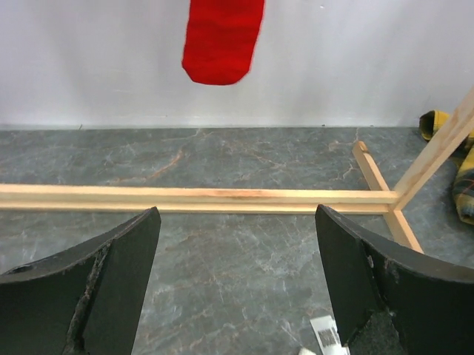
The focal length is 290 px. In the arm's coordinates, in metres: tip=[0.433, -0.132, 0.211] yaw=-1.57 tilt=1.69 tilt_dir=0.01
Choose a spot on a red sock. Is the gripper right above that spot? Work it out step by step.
Red sock: at (223, 26)
Going straight down, the gripper lands at: (218, 339)
Error right in the image: about -0.018 m
Error up in the image: about 0.195 m
Image right, in the arm's axes = (cos(yaw), sin(yaw)) = (cos(-1.57), sin(-1.57)) = (0.001, -1.000)
Image up, in the arm's axes = (-sin(yaw), cos(yaw)) = (1.000, 0.001)
Move = error right * image right + error up * image up = -0.018 * (0.001, -1.000) + 0.195 * (1.000, 0.001) = (0.195, 0.018) m
Goal = tip + move = (0.433, -0.132) + (0.195, 0.018) = (0.628, -0.114) m
Length of the move = sqrt(0.195^2 + 0.018^2) = 0.196 m
Lined up (within 0.02 m)? 0.196 >= 0.02, so no
